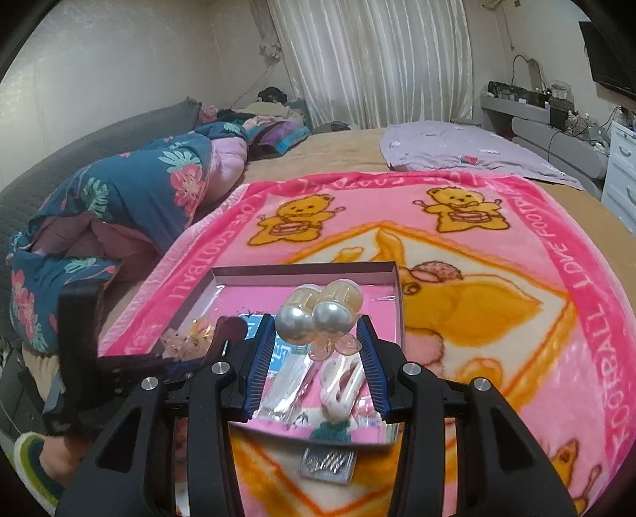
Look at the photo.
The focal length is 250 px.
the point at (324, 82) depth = 209.2 centimeters.
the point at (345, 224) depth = 48.2 centimeters.
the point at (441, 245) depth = 37.0 centimeters.
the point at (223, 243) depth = 53.1 centimeters.
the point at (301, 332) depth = 10.5 centimeters.
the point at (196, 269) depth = 47.2 centimeters.
